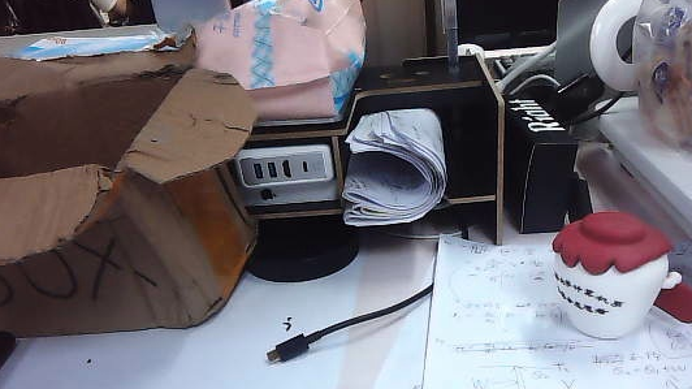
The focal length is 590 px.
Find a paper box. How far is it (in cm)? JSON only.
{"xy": [59, 240], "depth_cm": 29.7}
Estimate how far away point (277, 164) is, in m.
0.468
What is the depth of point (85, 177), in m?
0.320
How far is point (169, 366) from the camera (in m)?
0.385
